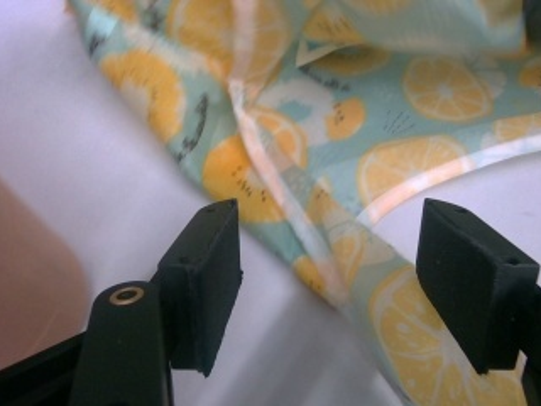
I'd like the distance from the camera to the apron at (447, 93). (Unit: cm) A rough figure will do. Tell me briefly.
18 cm or so.
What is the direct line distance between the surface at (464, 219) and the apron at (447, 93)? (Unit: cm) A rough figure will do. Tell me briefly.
Somewhere around 13 cm.
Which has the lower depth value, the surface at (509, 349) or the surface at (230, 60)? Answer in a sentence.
It looks like the surface at (509, 349) is nearer.
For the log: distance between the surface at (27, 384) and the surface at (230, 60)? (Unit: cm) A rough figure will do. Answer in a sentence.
I'd say 15 cm.
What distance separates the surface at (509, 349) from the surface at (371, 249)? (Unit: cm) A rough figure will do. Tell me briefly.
Approximately 6 cm.
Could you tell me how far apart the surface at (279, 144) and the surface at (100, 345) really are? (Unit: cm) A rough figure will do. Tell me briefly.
Somewhere around 13 cm.
